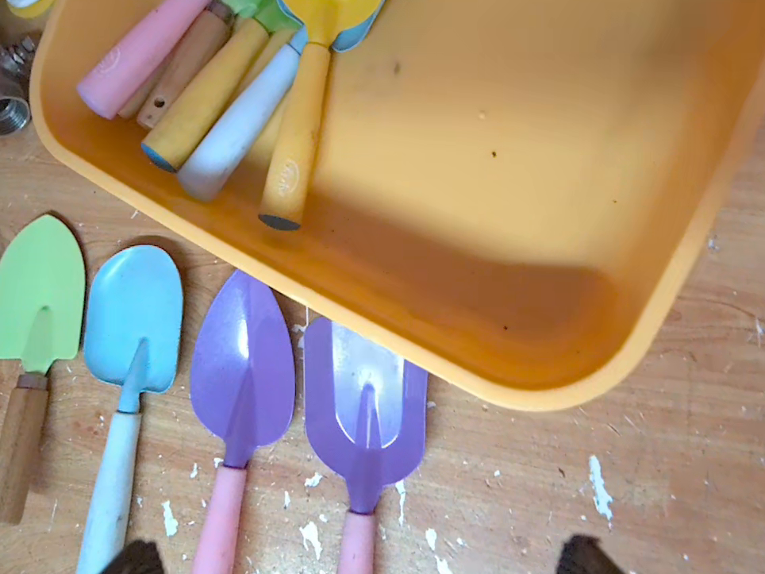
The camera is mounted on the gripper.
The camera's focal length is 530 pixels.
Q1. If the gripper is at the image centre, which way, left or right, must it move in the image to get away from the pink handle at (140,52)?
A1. Right

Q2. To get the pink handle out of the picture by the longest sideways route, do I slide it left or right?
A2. Right

